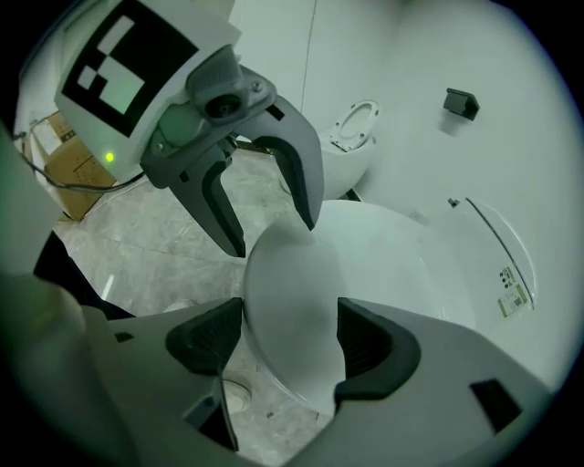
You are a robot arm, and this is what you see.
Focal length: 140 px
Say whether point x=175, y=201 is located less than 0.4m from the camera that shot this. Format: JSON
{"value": false}

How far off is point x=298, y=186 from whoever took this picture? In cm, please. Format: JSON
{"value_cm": 11}

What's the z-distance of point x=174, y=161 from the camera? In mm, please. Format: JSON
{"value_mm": 72}

